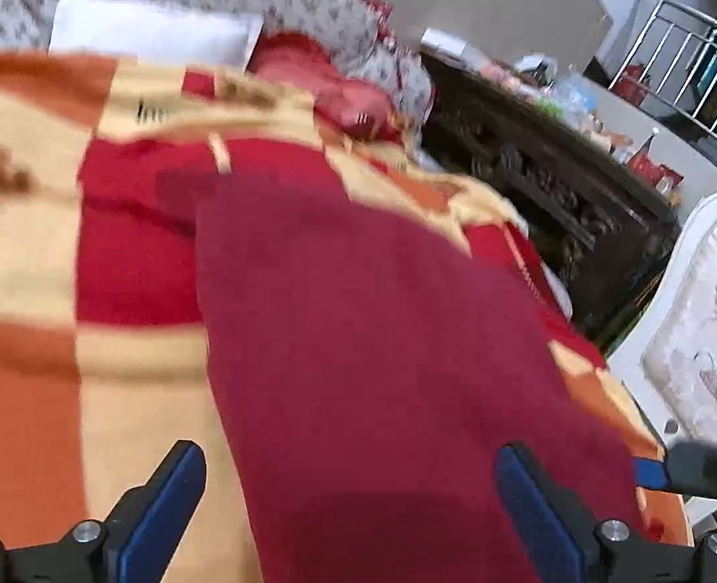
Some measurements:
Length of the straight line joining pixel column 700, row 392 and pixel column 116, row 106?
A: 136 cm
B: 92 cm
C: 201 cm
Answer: B
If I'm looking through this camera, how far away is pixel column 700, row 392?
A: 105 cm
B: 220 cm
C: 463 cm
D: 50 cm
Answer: D
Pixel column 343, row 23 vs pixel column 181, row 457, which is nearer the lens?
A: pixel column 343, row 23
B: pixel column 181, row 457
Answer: B
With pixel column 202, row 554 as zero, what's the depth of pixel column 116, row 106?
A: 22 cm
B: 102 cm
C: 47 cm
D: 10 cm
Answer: A
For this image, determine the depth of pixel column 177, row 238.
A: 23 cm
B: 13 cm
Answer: A
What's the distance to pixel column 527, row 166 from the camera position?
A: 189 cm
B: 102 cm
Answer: B
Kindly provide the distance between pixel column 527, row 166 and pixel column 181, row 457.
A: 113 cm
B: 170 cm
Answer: A
